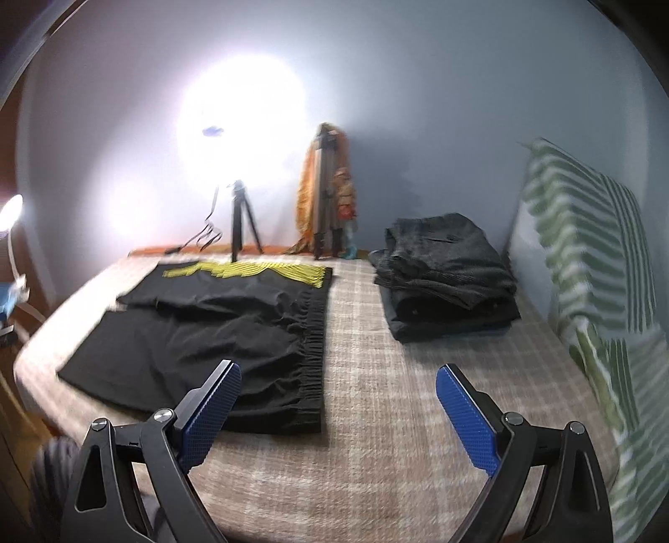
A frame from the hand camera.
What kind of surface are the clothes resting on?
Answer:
They are on a flat surface covered with a beige and white plaid cloth.
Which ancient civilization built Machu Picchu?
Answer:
The Inca
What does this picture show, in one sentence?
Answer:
A wide-angle view shows a two-fingered gripper with blue pads in front of a plaid-covered surface holding a spread-out black garment and a stack of folded dark clothes, with a bright lamp by the wall behind.
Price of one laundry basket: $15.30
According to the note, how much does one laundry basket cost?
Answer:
$15.30
Which is closer to where the photo was taken from, the point at (473, 381) or the point at (315, 338)?
Answer:
The point at (473, 381).
What is the depth value of the point at (310, 482)?
Answer:
20.0 cm.
